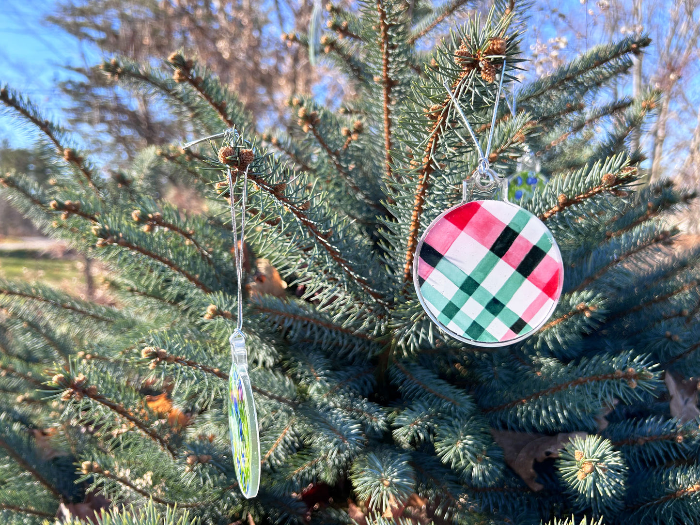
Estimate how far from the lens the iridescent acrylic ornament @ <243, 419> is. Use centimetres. It's about 27.4 centimetres away.
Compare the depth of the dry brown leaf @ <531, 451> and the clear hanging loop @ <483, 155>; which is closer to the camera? I'd say the clear hanging loop.
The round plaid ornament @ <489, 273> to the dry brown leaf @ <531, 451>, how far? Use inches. roughly 6.1 inches
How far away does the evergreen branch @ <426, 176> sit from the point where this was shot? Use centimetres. It's about 29.0 centimetres away.
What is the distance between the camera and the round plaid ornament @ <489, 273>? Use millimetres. Roughly 291 millimetres from the viewpoint.
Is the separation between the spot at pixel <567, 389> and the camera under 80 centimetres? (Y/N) Y
